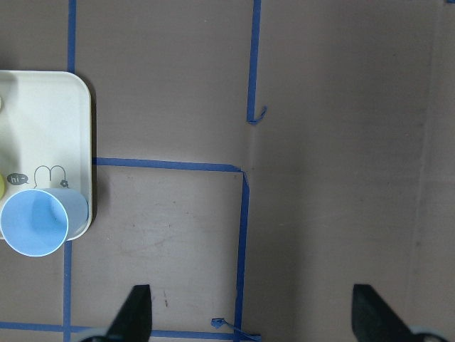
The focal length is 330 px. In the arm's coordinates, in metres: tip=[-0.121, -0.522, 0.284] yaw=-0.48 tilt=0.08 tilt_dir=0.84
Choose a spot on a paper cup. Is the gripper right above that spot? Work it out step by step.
Paper cup: pixel (40, 219)
Going straight down, the gripper lands at: (236, 206)
Error right in the picture ≈ -0.255 m
Error up in the picture ≈ -0.006 m
Picture right, in the arm's axes = (cos(yaw), sin(yaw)) = (cos(-0.48), sin(-0.48)) = (0.887, -0.462)
Picture up, in the arm's axes = (-sin(yaw), cos(yaw)) = (0.462, 0.887)
Move = error right × picture right + error up × picture up = -0.255 × (0.887, -0.462) + (-0.006) × (0.462, 0.887) = (-0.229, 0.112) m
New position = tip + move = (-0.121, -0.522) + (-0.229, 0.112) = (-0.350, -0.410) m
Length of the move = √((-0.229)² + 0.112²) = 0.255 m
Lined up (within 0.02 m)? 0.255 ≥ 0.02, so no
